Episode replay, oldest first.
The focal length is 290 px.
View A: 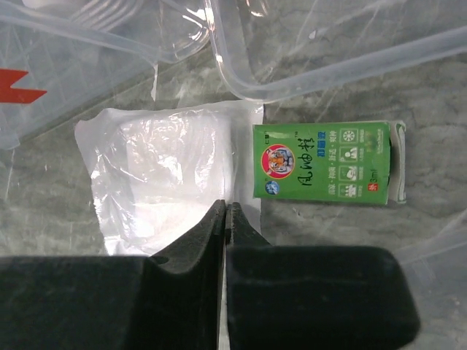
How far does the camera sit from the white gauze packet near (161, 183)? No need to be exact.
17 cm.
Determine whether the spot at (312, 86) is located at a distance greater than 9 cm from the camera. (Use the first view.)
Yep.
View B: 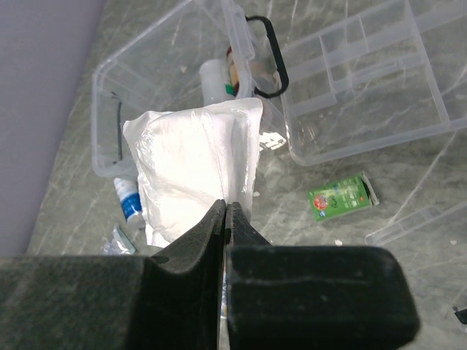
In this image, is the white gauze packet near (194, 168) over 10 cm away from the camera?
Yep.
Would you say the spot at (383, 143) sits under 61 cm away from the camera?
Yep.
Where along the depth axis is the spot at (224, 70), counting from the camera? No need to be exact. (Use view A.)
15 cm.
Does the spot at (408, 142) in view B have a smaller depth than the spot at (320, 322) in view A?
Nope.
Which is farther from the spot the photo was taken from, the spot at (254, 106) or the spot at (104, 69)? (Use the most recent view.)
The spot at (104, 69).
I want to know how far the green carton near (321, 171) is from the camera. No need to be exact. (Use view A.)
12 cm.
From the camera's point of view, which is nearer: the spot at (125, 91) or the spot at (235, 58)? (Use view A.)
The spot at (235, 58).
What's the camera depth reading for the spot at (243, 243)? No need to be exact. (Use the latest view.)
9 cm.
